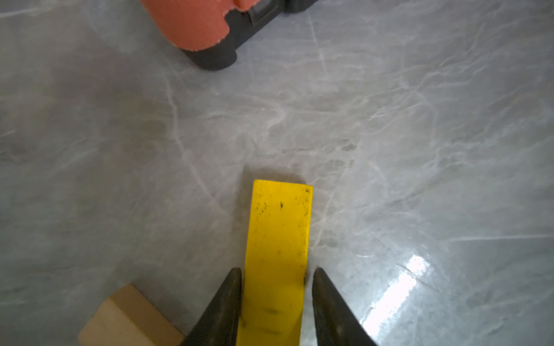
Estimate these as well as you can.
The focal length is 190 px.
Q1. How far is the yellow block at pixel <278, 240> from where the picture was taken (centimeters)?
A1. 9.0cm

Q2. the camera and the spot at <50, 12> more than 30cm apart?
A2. no

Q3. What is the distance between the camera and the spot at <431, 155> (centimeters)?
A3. 10.7cm

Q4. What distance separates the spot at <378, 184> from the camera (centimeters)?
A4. 10.7cm

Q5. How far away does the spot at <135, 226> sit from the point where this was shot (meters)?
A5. 0.112m

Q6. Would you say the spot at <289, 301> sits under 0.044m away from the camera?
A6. no

